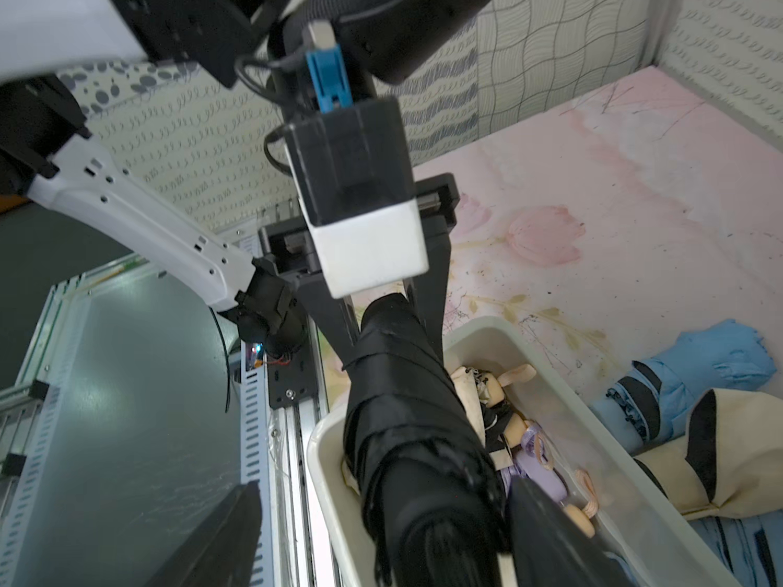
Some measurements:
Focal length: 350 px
### Which way should you move, and how far in each direction, so you point directly at the white rounded plastic storage box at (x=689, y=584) (centimetres)? Round it.
21 centimeters right and 18 centimeters down in the end effector's frame.

